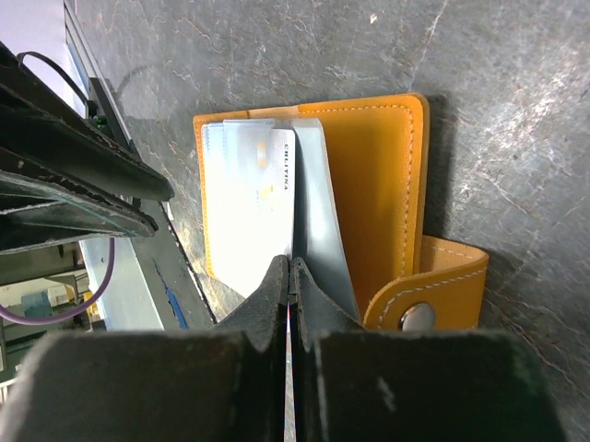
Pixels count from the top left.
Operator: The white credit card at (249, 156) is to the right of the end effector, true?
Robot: nope
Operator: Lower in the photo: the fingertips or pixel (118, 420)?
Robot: In the photo, pixel (118, 420) appears lower than the fingertips.
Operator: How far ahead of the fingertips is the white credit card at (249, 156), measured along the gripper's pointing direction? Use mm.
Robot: 49 mm ahead.
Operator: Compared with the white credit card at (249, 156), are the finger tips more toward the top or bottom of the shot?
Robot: The finger tips are nearer the bottom of the shot than the white credit card at (249, 156).
